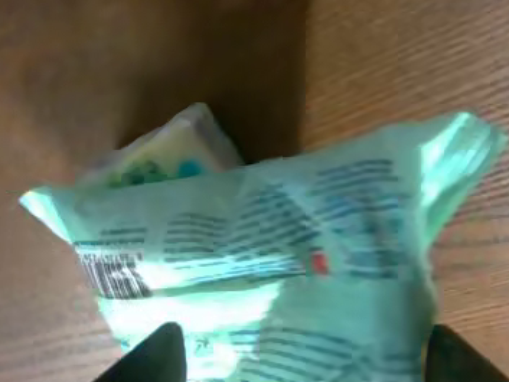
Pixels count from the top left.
If I add a logo on one half, which half makes it overlap the small pale pack @ (x=169, y=150), right or left? Return JSON. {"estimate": "left"}
If this photo were rotated 180 degrees, which side would the small pale pack @ (x=169, y=150) be on, left or right? Return JSON. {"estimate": "right"}
